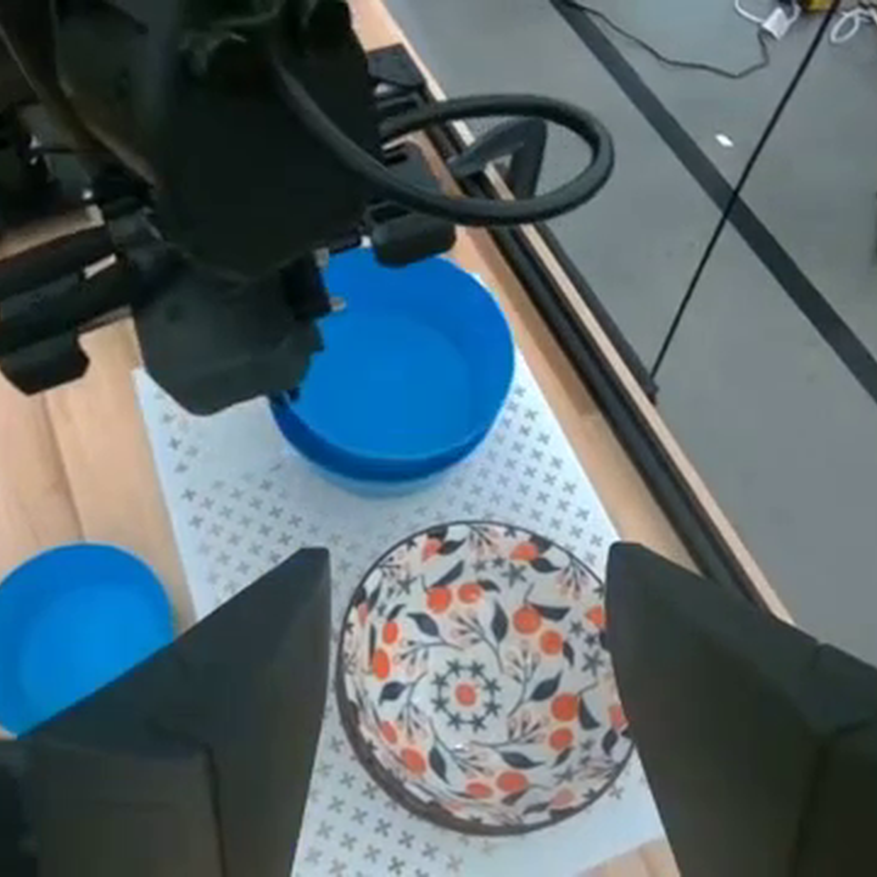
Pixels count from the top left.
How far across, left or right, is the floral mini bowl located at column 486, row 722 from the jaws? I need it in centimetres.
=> 2.6 to the right
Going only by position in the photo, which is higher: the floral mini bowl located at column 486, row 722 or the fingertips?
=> the fingertips
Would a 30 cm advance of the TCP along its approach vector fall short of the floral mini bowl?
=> no
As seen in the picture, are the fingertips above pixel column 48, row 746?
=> yes
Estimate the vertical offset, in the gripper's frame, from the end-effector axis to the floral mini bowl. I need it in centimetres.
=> 17.2 down
